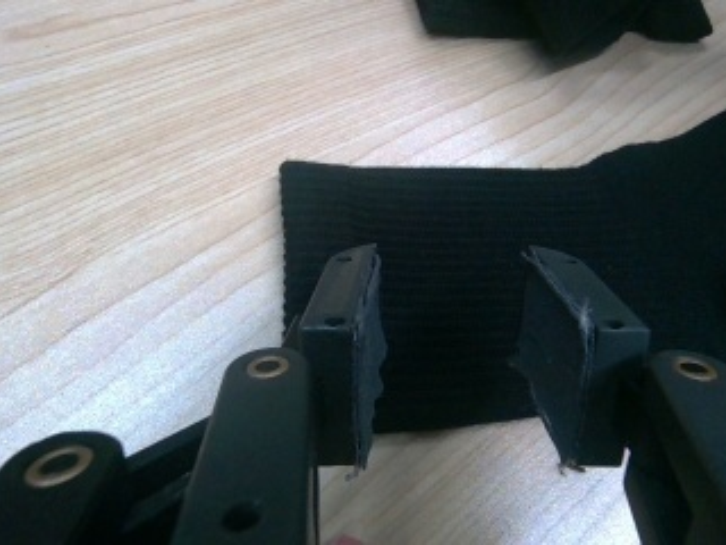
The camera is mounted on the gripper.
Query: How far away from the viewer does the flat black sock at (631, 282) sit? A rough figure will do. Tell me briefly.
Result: The camera sees the flat black sock at (631, 282) at a depth of 0.13 metres.
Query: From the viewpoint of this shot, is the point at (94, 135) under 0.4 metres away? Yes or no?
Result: Yes.
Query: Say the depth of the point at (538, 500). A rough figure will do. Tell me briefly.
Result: The estimated depth of the point at (538, 500) from the camera is 0.11 metres.
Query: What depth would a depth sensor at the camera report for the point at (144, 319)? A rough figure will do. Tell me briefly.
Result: The point at (144, 319) appears at a camera distance of 0.13 metres.
